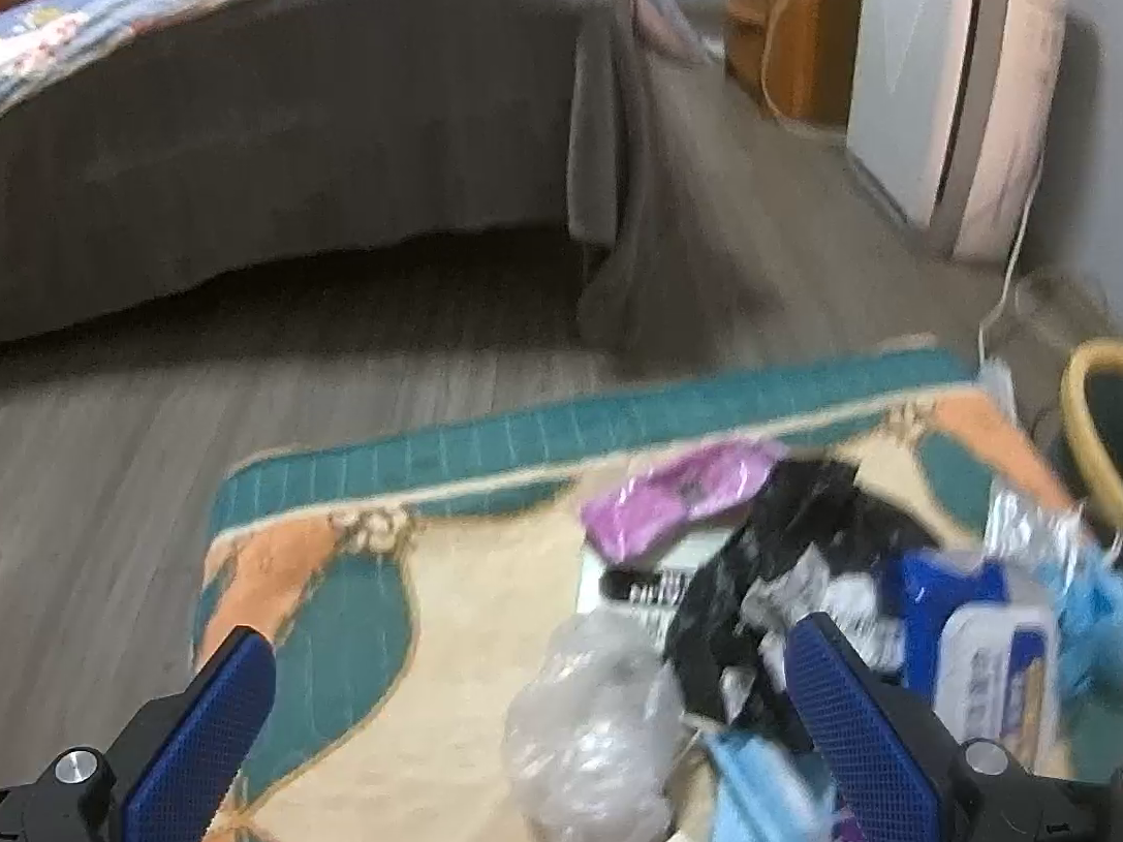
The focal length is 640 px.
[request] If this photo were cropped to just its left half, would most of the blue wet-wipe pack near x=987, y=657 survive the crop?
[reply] No
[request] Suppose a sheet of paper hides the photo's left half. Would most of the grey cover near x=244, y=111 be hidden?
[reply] Yes
